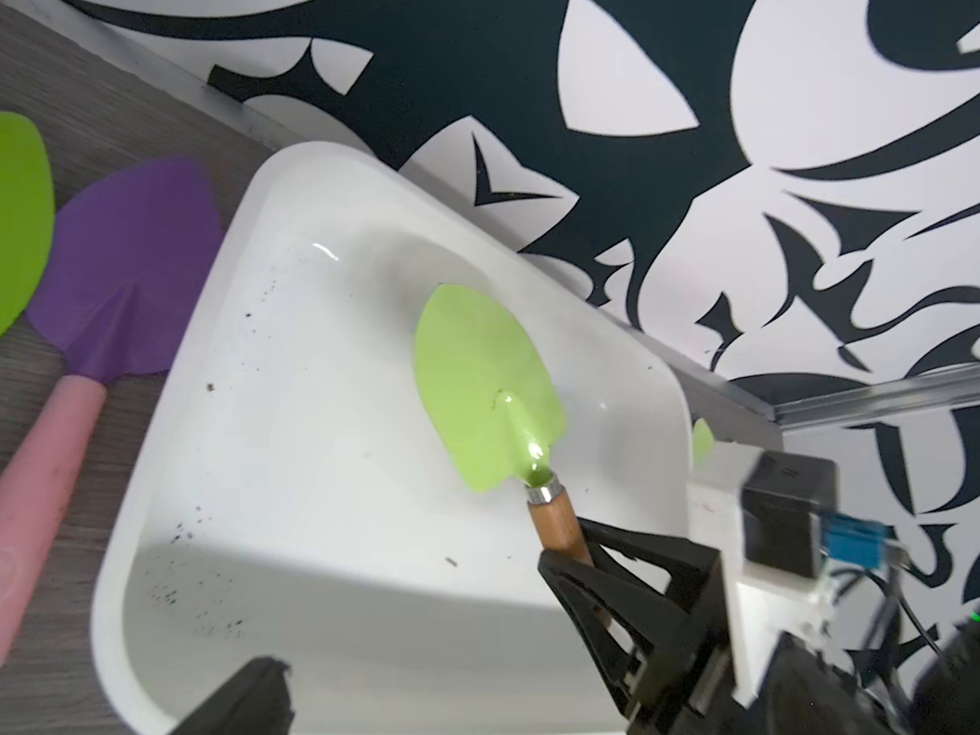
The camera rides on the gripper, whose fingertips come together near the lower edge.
Should you shift left or right to be lined up with the shovel at (486, 398)? Answer: Left
What distance along the pointing axis separates the jaws from the box at (166, 422)? Answer: 0.103 meters
Checking: how far is the shovel at (486, 398) from my camera right now? Answer: 0.247 meters
How far left/right must the TCP travel to sit in line with the box at (166, 422)? Answer: Left 0.125 meters
